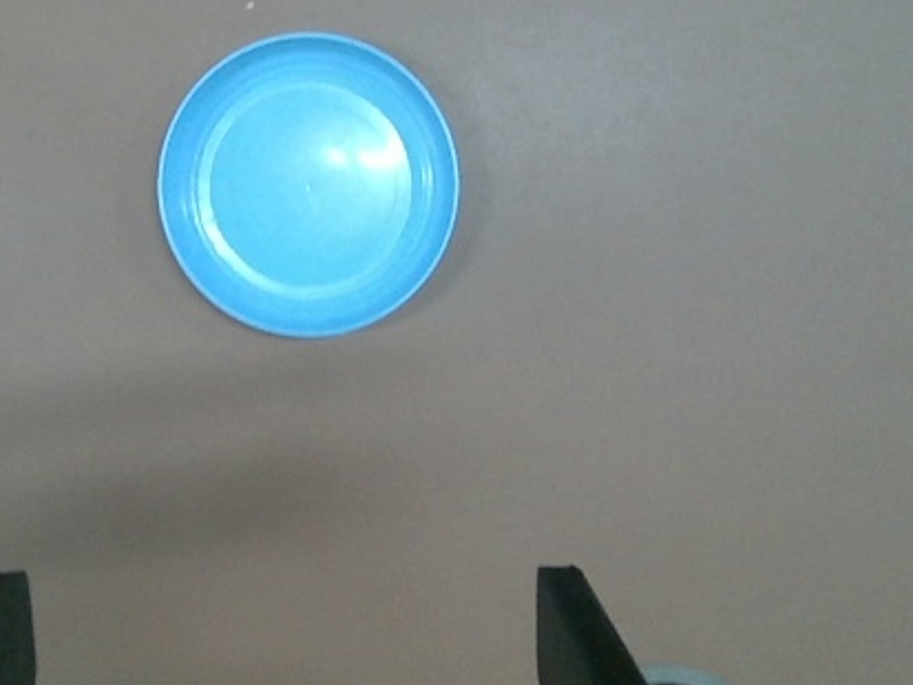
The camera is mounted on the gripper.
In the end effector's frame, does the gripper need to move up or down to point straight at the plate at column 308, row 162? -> The gripper should go up.
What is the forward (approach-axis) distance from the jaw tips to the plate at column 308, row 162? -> The plate at column 308, row 162: 0.420 m.
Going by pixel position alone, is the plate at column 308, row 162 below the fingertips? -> No.
